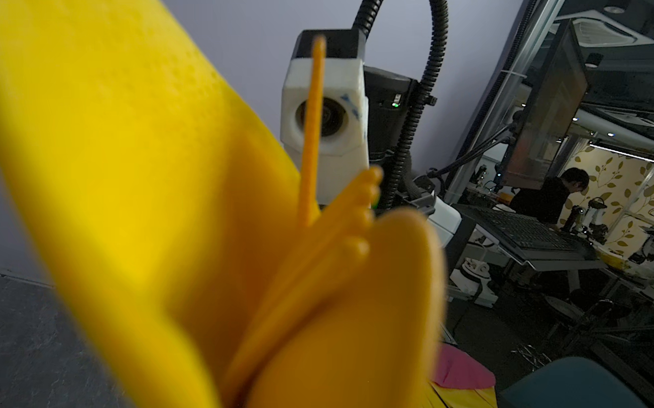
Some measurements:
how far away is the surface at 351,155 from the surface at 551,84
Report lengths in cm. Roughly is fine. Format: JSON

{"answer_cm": 58}

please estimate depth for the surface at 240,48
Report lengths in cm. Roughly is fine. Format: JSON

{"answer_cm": 59}

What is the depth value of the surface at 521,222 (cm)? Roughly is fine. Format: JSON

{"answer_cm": 80}

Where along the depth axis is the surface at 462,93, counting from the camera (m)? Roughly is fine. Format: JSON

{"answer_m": 0.70}

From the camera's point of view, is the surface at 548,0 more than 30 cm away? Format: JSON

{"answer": true}

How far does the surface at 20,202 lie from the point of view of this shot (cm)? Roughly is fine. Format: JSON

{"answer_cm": 5}

